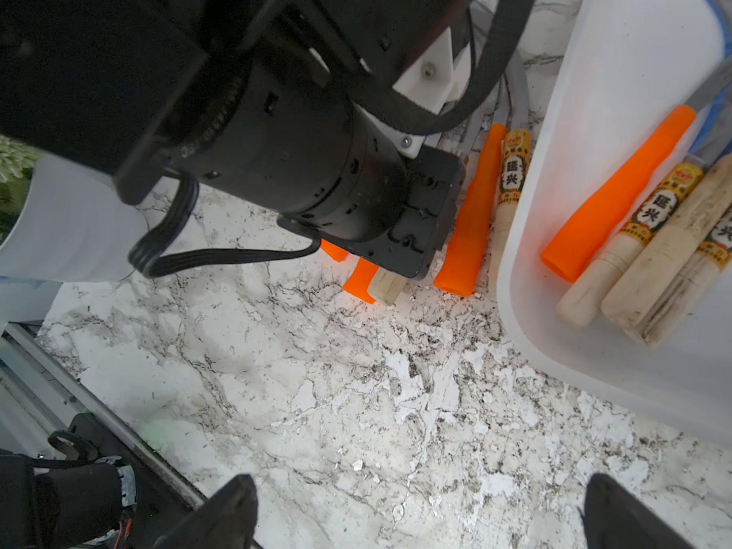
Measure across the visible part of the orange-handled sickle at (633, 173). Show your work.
Real size ≈ 15.0 cm
Opposite edges: (554, 272), (687, 106)
Size in the image = √((687 − 554)² + (272 − 106)²) = 213 px
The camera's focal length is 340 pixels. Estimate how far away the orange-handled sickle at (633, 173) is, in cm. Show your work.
Depth = focal length × real size ÷ size in the image = 340 × 15.0 ÷ 213 = 23.9 cm
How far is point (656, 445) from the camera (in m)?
0.23
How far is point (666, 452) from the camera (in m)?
0.23
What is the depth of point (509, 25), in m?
0.09
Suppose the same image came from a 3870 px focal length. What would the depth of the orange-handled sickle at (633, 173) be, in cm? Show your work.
Depth = focal length × real size ÷ size in the image = 3870 × 15.0 ÷ 213 = 272.5 cm
